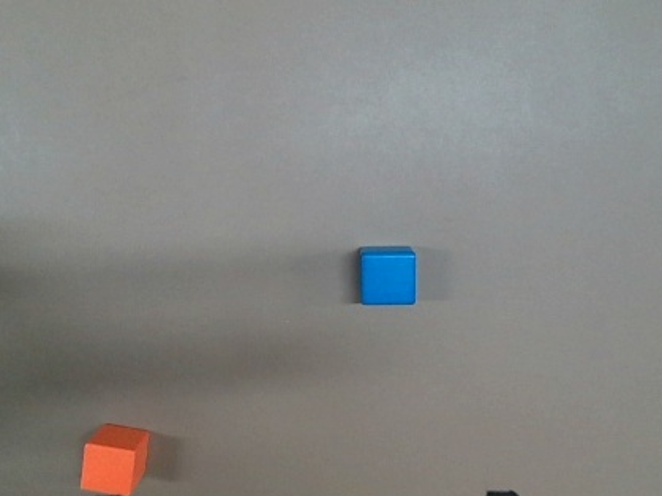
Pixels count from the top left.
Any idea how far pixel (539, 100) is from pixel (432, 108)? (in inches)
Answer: 4 inches.
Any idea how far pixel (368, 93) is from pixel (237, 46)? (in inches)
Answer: 5 inches.
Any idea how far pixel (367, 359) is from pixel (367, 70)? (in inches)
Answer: 11 inches.
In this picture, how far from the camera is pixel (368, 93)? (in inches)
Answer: 23 inches.
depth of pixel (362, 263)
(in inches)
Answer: 22 inches.
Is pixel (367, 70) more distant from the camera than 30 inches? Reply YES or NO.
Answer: NO.
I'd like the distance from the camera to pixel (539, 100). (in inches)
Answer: 23 inches.
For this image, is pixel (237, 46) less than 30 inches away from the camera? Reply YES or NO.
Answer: YES.
